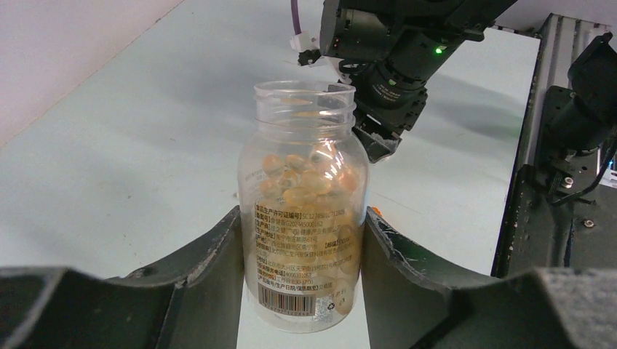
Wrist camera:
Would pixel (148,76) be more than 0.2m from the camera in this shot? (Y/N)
Y.
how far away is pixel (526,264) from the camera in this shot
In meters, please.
0.354m.
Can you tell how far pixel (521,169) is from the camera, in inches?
16.7in.
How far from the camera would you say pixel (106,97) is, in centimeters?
53.9cm.
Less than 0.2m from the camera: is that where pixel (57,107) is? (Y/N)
N.
